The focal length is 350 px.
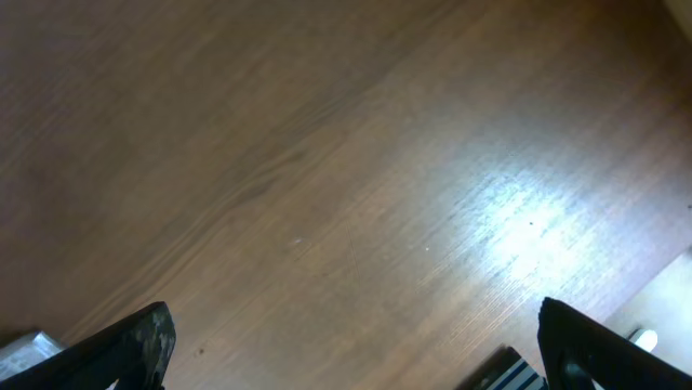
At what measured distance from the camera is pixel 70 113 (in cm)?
32.0

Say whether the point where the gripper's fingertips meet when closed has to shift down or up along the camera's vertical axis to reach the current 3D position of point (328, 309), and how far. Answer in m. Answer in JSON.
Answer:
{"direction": "down", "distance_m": 0.087}

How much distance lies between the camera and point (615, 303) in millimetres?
403

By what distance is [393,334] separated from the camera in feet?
1.248

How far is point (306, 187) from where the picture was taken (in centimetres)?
34.9

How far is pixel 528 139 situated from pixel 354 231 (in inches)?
8.07

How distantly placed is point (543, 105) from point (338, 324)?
0.312m

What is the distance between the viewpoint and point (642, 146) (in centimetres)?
37.7

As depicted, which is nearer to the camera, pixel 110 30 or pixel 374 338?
pixel 110 30

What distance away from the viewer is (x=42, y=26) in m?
0.308

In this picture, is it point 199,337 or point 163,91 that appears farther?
point 199,337

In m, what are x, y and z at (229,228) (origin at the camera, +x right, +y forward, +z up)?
(-0.112, 0.348, -0.034)

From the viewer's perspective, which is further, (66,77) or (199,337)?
(199,337)

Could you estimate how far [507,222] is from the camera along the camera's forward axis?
0.375m

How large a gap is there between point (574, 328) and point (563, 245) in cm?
36.3

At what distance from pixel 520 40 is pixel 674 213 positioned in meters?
0.267

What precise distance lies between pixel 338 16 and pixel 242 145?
15.2 centimetres

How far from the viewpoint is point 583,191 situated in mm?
378

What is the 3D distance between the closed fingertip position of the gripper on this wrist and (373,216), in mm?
267

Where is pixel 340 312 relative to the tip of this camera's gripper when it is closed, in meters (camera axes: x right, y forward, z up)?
(-0.003, 0.276, -0.091)

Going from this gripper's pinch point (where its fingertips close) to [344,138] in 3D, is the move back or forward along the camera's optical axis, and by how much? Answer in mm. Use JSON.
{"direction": "forward", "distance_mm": 251}

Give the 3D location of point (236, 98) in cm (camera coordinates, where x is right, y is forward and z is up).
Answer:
(-10.1, 33.1, 9.0)

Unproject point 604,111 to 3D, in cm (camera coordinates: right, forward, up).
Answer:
(27.7, 36.7, 8.7)

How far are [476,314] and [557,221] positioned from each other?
0.443 feet

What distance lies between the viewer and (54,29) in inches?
12.18
